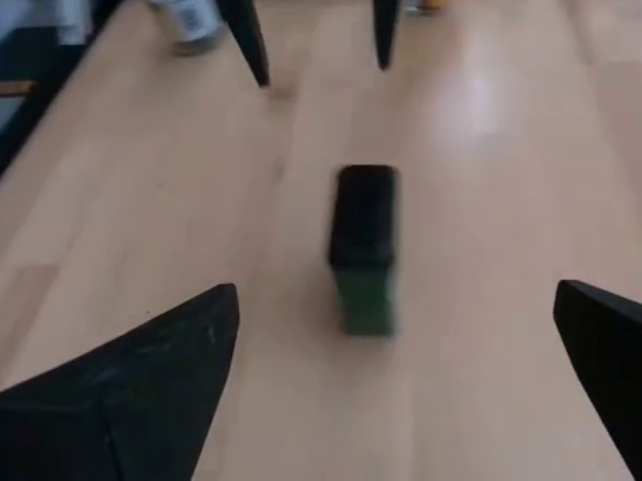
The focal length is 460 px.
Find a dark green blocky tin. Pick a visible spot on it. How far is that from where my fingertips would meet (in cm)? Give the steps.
Where the fingertips would meet: pixel (393, 306), depth ≈ 10.9 cm
Dark green blocky tin: pixel (361, 241), depth ≈ 19.9 cm
Forward = object depth - fingertip depth = 19.9 - 10.9 = 9.0 cm
Right of the fingertips ≈ -0.5 cm
Down from the fingertips ≈ -1.3 cm
Distance = √(forward² + right² + down²) = √(9.0² + (-0.5)² + (-1.3)²) = 9.1 cm
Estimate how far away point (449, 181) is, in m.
0.32
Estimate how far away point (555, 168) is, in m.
0.32
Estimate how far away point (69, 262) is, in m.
0.31
